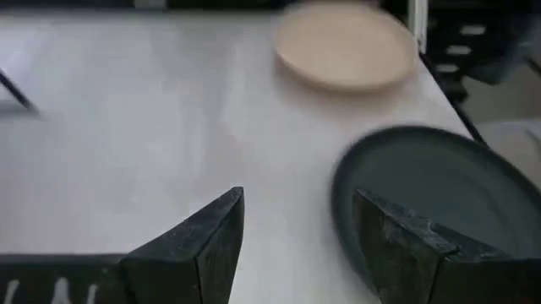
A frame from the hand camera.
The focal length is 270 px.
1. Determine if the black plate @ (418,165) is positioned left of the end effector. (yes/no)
No.
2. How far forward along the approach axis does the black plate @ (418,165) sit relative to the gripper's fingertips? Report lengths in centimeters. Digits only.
16.7
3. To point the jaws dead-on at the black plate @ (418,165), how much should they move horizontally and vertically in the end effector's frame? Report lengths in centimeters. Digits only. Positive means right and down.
14.1, 5.2
